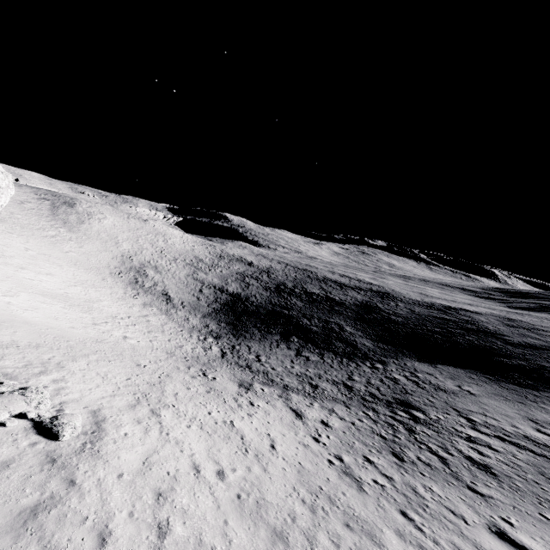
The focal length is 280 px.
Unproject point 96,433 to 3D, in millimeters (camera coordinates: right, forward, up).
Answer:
(-7356, 11344, -6540)

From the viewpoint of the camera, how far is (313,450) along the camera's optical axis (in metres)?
14.9

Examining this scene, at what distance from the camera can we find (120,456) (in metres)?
10.4

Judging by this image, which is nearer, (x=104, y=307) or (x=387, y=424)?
(x=387, y=424)

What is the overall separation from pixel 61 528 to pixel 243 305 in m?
49.8

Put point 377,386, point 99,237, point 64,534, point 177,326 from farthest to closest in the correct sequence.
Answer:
point 99,237
point 177,326
point 377,386
point 64,534

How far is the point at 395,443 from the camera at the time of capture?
1712 cm

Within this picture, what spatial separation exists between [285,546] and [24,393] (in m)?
12.0

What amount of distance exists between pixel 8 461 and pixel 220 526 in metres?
6.80

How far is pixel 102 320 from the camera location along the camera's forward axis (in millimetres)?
30484

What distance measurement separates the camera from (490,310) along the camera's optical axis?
74.5m

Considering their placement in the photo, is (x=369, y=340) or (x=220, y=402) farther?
(x=369, y=340)

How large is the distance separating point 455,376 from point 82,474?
3685 centimetres

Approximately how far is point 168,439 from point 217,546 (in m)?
5.95

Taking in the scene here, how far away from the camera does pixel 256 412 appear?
61.5 ft

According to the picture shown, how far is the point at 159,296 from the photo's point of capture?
5066 centimetres

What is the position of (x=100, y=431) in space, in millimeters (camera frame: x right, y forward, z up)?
(-7343, 11547, -6585)

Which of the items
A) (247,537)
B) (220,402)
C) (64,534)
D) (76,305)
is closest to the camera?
(64,534)

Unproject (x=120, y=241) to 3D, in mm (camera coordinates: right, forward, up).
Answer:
(-35830, 63875, 7685)

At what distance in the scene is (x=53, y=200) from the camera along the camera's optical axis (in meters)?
64.1

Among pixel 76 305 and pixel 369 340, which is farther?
pixel 369 340

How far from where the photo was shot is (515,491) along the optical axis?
44.3ft

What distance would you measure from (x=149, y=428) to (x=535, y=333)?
66.0m
